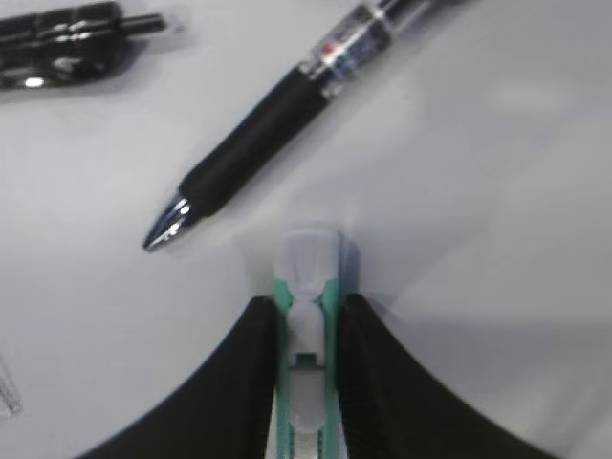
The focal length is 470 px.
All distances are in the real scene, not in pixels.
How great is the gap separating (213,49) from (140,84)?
1.9 cm

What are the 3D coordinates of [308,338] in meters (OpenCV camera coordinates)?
(0.000, 0.028, 0.106)

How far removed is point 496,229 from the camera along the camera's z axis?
4.66 inches

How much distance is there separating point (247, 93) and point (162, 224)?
37 millimetres

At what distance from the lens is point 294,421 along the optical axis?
109 mm

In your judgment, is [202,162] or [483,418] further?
[202,162]

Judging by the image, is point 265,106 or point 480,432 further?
point 265,106

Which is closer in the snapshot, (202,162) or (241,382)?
(241,382)

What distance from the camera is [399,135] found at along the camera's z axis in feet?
0.374

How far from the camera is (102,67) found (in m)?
0.103

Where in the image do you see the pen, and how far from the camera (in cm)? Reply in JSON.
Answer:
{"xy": [269, 134], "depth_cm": 10.4}

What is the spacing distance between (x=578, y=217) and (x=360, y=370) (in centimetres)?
7.1

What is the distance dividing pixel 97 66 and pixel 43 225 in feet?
0.138

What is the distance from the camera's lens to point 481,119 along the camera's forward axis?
114 millimetres

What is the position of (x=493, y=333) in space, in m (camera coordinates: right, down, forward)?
(0.048, 0.032, 0.123)

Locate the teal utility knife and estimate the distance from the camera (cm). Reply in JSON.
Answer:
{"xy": [306, 288], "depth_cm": 10.7}

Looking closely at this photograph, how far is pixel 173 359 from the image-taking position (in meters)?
0.123

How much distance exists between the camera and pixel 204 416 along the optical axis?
0.226 feet

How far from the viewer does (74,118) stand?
11.2 centimetres
